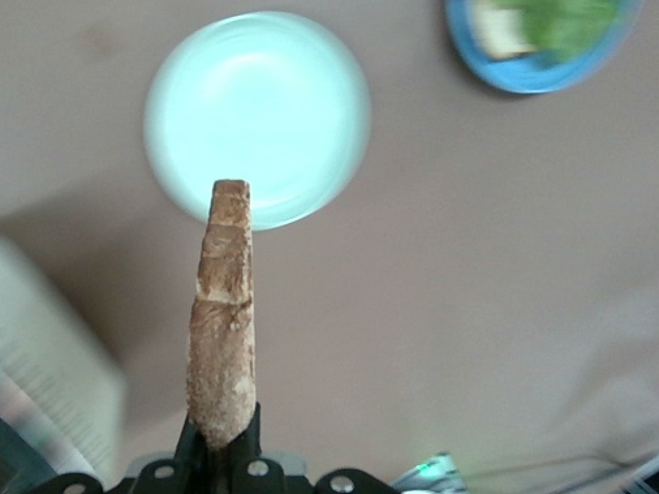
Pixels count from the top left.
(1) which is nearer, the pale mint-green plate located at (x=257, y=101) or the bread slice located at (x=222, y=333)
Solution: The bread slice
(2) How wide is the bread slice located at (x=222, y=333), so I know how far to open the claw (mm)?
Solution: Approx. 17 mm
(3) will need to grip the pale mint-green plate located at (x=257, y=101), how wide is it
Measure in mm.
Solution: Approx. 225 mm
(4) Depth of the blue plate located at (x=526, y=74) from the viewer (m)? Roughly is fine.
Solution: Approx. 0.52 m
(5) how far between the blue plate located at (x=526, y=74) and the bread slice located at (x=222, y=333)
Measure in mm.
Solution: Approx. 520 mm
